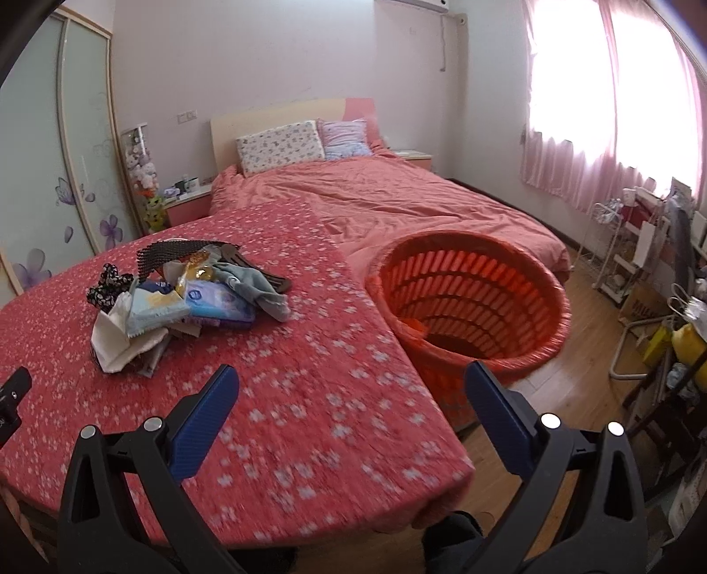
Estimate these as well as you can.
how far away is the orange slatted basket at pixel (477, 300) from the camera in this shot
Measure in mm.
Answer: 449 mm
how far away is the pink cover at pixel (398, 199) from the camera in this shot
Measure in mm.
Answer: 1250 mm
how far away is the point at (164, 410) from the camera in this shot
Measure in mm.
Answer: 172 mm
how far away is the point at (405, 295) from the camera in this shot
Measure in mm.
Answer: 443 mm
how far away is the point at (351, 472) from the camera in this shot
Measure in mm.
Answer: 145 mm
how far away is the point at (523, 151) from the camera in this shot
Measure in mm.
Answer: 1901 mm
